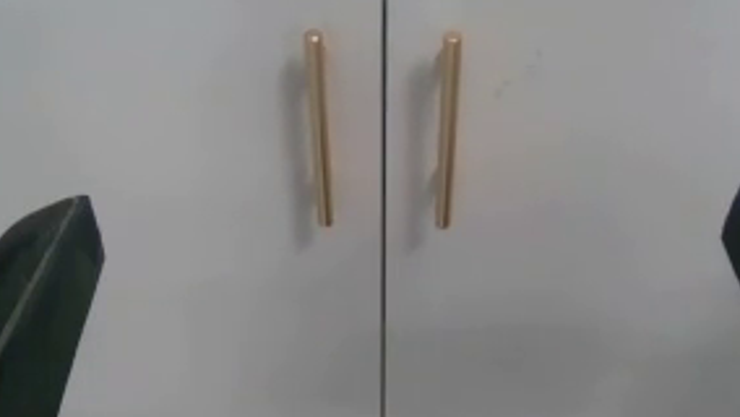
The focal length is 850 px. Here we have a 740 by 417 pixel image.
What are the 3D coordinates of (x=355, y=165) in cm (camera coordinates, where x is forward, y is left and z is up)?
(57.3, 1.0, 2.9)

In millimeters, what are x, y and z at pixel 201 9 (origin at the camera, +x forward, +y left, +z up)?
(496, 99, 117)

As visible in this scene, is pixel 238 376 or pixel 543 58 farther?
pixel 238 376

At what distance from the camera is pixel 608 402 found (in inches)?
29.60

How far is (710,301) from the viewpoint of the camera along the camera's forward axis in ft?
2.158

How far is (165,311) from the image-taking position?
67.9 centimetres

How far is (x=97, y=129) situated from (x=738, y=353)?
0.542 meters

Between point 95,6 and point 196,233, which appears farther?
point 196,233

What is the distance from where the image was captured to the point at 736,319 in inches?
26.35

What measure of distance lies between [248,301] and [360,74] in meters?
0.233

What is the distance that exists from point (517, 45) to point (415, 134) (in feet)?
0.292

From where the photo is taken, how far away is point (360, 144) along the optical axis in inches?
22.08

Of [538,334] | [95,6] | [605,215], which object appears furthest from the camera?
[538,334]

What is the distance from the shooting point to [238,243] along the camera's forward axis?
0.628 meters

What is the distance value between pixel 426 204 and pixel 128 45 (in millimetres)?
226

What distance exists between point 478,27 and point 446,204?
121 mm

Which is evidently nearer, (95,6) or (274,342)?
(95,6)

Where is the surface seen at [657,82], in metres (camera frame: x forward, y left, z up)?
(0.524, -0.178, 0.078)

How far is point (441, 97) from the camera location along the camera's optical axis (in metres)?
0.505

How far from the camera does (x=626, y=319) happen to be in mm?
674

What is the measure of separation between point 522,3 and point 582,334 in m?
0.310

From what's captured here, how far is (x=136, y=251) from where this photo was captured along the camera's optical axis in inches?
24.98

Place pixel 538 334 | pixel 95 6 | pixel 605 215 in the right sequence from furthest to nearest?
pixel 538 334
pixel 605 215
pixel 95 6
